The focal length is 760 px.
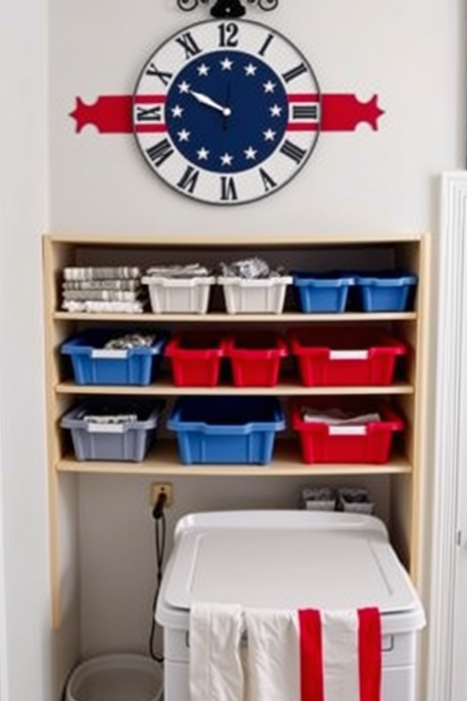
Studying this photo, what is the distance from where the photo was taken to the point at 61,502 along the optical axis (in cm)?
216

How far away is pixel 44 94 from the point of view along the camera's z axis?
2.13 metres

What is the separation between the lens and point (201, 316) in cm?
205

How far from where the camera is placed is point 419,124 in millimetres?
2180

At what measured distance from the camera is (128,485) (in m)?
2.36

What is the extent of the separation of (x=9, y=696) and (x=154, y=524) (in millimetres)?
738

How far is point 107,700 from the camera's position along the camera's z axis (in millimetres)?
2359

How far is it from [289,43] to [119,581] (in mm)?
1695

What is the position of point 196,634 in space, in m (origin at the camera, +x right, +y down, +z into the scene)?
(-0.09, 0.65, 1.75)

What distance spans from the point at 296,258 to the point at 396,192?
1.14ft

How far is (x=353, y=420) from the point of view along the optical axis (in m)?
2.17

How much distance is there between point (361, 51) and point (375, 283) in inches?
26.9

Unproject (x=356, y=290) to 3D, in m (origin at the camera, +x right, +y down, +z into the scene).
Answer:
(0.35, -0.17, 2.14)

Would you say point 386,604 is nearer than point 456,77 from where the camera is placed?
Yes

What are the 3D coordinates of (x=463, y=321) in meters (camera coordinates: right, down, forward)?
(0.67, -0.08, 2.20)

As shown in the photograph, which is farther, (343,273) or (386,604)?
(343,273)

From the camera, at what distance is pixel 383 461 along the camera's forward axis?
2.15 metres

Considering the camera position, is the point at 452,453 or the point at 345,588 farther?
the point at 452,453

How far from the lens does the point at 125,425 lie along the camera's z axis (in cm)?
209

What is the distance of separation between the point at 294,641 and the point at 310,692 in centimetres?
13

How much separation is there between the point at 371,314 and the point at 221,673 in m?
0.98
